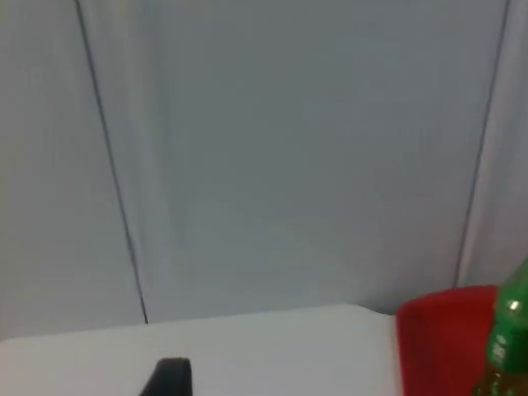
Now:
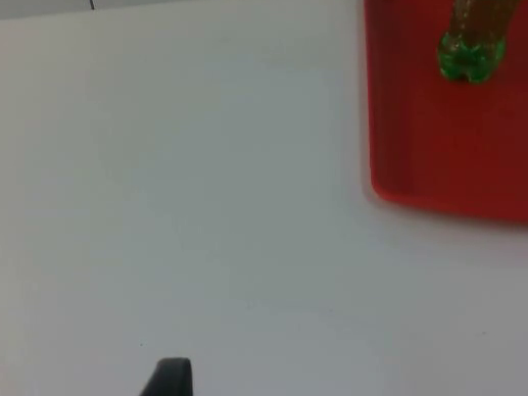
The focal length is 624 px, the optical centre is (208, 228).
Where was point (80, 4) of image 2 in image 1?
[135, 317]
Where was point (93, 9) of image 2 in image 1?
[146, 323]
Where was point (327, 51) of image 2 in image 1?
[365, 382]
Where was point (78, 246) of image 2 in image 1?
out of view
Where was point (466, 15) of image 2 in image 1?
[496, 381]
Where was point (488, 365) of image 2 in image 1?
out of view
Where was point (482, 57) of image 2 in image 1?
out of view
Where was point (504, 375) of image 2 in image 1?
out of view
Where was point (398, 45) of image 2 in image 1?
[433, 379]
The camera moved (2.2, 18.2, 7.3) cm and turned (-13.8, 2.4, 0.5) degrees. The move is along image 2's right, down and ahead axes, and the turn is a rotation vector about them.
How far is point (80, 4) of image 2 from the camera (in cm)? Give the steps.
In image 1: (135, 317)
Lens distortion: small
Without the rotation = (135, 317) rotated by (13.8, -2.4, -0.5) degrees = (109, 167)
Parallax in y = 167 - 4 = 163 px
Pixels from centre = 167 - 228 = -61 px
Depth = (focal length * move down - pixels from centre * move ahead) / parallax = (624 * 18.2 - (-61) * 7.3) / 163 = (11356.8 - (-445.3)) / 163 = 11802.1 / 163 = 72.4 cm
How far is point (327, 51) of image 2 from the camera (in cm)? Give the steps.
In image 1: (365, 382)
Lens distortion: small
Without the rotation = (365, 382) rotated by (13.8, -2.4, -0.5) degrees = (334, 227)
Parallax in y = 227 - 51 = 176 px
Pixels from centre = 227 - 228 = -1 px
Depth = (focal length * move down - pixels from centre * move ahead) / parallax = (624 * 18.2 - (-1) * 7.3) / 176 = (11356.8 - (-7.3)) / 176 = 11364.1 / 176 = 64.6 cm
